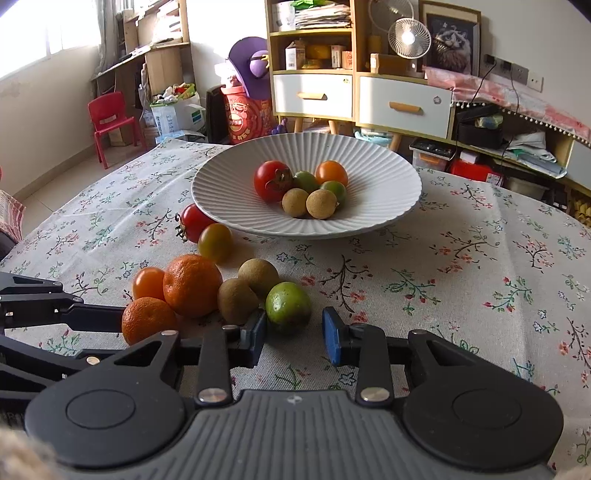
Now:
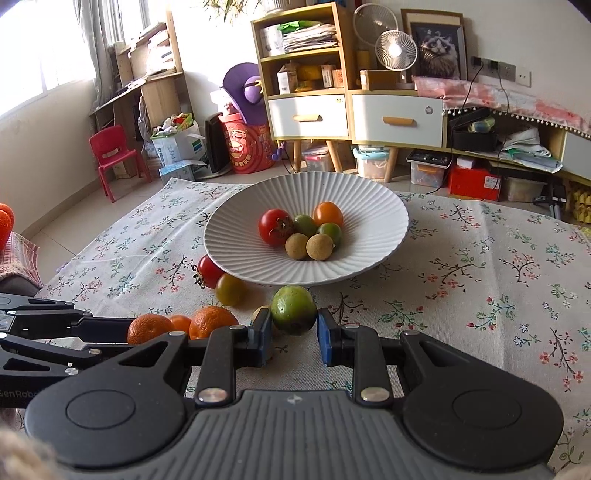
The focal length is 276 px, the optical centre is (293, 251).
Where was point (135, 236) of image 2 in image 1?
[120, 191]
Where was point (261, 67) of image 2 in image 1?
[269, 42]
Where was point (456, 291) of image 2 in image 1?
[470, 266]
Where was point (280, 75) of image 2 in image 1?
[288, 50]
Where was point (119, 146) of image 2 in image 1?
[117, 113]
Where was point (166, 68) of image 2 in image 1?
[172, 37]
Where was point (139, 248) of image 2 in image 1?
[123, 201]
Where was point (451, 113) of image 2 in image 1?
[459, 105]
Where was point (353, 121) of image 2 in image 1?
[358, 103]
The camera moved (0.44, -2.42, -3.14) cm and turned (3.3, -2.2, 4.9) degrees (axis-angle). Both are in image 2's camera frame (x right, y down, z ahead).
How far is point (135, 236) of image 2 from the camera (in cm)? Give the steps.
Same point in image 1: (120, 191)
Lens distortion: too large to triangulate
Estimated depth ≈ 38.2 cm
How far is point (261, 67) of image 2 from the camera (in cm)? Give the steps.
Same point in image 1: (269, 42)
Lens distortion: too large to triangulate
Estimated depth ≈ 99.4 cm
